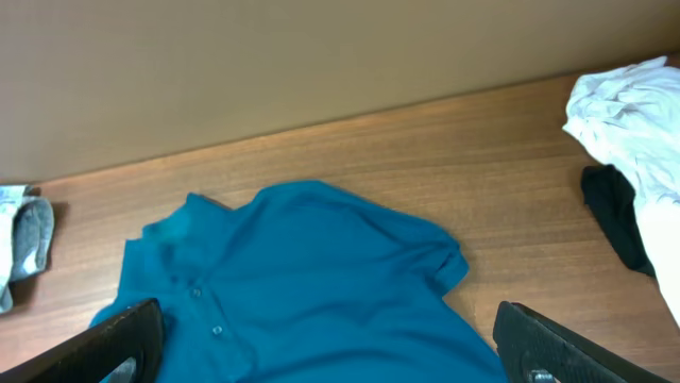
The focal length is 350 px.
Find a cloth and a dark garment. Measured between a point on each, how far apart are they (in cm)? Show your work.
Cloth: pixel (299, 281), depth ≈ 44.8 cm
Dark garment: pixel (606, 186), depth ≈ 42.0 cm
Offset across the image ≈ 40.0 cm
Depth offset = 44.8 - 42.0 = 2.8 cm
Straight-line distance = √(offset across the image² + depth offset²) = √(40.0² + 2.8²) = 40.1 cm
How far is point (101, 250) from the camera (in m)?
0.544
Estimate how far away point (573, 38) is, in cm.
44.8
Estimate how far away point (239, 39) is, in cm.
39.2
